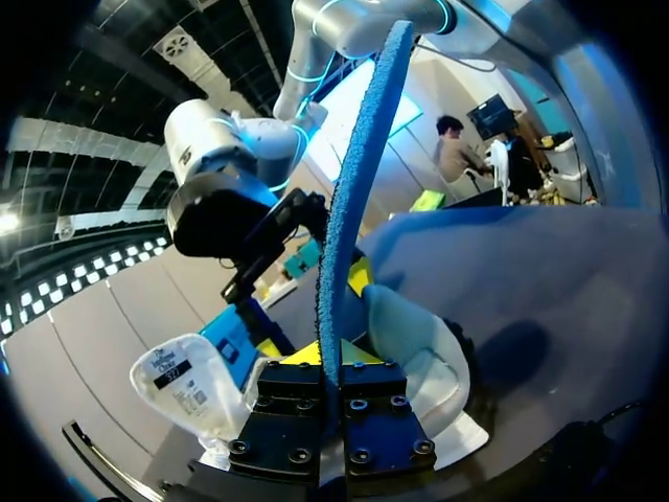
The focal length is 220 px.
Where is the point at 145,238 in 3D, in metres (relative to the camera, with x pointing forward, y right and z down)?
(4.696, -5.411, -0.500)

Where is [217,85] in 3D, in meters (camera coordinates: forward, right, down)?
(2.960, -2.283, -3.403)

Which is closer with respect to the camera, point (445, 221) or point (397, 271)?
point (397, 271)

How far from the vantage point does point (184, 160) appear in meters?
0.183

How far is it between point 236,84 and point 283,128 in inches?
193.59

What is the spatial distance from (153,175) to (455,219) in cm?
589.2

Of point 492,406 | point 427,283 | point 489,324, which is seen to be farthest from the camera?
point 427,283

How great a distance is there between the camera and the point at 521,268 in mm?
180

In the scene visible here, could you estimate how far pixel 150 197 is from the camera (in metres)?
4.155

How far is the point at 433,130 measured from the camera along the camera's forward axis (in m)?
1.596

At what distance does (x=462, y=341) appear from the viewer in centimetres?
17.2

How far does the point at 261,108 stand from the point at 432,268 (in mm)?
5809

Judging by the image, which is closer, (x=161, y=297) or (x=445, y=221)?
(x=445, y=221)

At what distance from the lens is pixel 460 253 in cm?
31.1

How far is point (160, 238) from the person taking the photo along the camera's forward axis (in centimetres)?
512.6

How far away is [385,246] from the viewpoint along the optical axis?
0.647 meters

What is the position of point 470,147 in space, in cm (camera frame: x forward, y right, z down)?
(140.4, 114.1, -89.3)

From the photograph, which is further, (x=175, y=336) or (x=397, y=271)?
(x=175, y=336)

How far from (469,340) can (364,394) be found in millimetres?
150

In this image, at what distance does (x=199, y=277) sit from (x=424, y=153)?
107.65 inches

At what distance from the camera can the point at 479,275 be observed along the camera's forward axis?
233 mm

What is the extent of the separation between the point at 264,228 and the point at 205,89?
482.2cm

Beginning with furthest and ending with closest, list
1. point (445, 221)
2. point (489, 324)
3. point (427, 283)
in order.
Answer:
point (445, 221) → point (427, 283) → point (489, 324)
